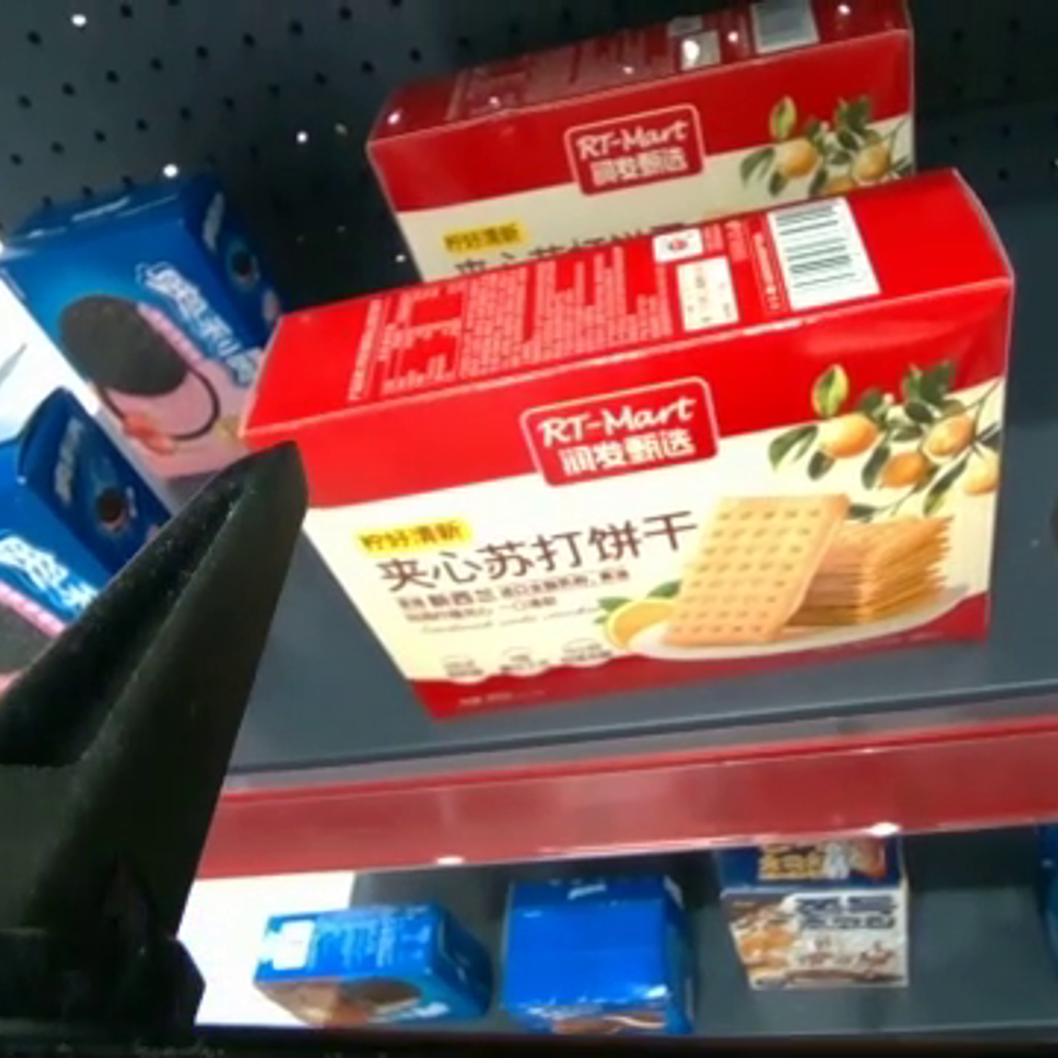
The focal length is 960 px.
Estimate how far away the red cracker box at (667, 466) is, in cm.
27.2
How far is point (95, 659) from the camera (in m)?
0.09
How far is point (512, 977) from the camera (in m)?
0.65
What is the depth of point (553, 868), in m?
0.69
